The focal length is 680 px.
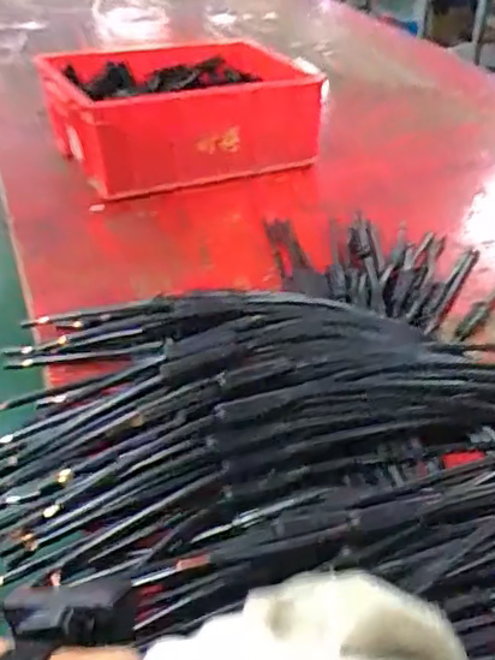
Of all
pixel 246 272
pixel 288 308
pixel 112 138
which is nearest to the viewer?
pixel 288 308

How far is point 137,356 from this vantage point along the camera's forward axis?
0.758m

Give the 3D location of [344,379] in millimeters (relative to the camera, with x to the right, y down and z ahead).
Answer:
(92, 47, 631)

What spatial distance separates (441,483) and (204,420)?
7.84 inches

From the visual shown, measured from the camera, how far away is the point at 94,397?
2.293ft

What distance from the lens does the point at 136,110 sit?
42.10 inches

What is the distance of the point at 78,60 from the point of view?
4.321ft

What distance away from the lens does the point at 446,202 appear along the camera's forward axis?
135.4 cm

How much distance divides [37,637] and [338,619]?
165mm

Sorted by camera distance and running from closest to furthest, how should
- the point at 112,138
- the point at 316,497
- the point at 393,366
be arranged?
1. the point at 316,497
2. the point at 393,366
3. the point at 112,138

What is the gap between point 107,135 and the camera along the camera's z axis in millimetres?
1090

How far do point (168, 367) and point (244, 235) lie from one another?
400 millimetres

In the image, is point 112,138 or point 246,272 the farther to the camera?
point 112,138

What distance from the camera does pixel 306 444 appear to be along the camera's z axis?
0.577 m

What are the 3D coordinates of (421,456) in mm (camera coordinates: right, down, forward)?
(158, 115, 596)

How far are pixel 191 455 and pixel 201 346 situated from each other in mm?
165

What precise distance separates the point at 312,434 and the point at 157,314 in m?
0.260

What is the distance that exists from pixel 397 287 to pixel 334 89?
1.025 metres

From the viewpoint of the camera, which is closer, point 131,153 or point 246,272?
point 246,272

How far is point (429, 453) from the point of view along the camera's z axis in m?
0.598

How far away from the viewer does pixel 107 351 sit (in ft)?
2.521

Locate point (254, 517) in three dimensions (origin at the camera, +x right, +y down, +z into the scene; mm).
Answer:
(6, 148, 528)

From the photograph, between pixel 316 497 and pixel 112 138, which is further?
pixel 112 138
